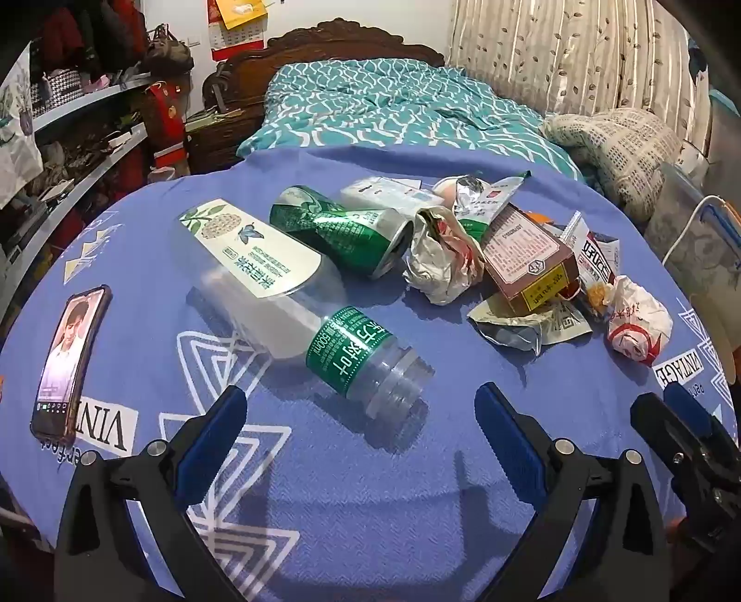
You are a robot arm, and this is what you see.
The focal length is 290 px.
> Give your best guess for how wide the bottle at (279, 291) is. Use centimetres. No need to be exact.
About 6 cm, judging by the image.
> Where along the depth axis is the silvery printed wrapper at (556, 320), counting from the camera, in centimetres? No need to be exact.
I'd say 19 cm.
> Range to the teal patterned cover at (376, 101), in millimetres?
The teal patterned cover at (376, 101) sits about 1011 mm away.
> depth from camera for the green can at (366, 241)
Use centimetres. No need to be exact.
Its depth is about 18 cm.
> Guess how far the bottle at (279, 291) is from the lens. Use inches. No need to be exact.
Depth: 5 in.
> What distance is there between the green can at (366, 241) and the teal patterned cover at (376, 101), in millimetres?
My estimate is 1216 mm.
